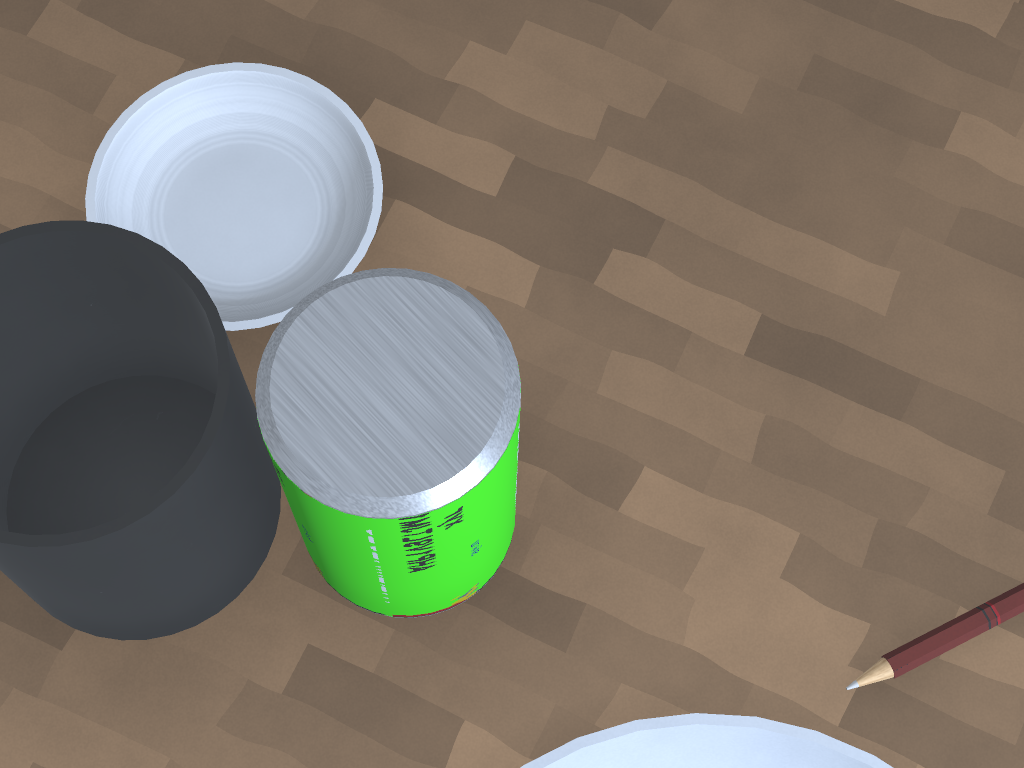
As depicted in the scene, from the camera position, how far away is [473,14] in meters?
0.606

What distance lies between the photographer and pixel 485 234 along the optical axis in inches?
22.73

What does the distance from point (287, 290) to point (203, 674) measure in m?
0.125

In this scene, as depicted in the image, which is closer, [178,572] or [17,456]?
[178,572]

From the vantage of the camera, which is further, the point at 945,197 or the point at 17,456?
the point at 945,197

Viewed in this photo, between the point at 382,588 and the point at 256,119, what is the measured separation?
178 millimetres

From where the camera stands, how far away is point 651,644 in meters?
0.531

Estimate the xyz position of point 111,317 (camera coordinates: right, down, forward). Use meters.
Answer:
(-0.117, -0.019, 0.508)

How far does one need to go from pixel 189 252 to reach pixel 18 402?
3.08 inches

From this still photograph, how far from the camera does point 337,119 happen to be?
1.883 ft

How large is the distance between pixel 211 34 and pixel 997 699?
1.113ft

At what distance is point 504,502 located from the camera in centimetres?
47.3

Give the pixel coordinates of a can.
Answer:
(395, 437)

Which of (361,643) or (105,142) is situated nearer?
(361,643)

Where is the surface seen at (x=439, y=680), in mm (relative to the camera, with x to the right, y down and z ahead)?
(-22, 90, 527)

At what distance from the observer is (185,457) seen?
0.546m

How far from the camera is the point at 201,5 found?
60.6 cm

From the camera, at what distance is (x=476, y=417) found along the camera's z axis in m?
0.427
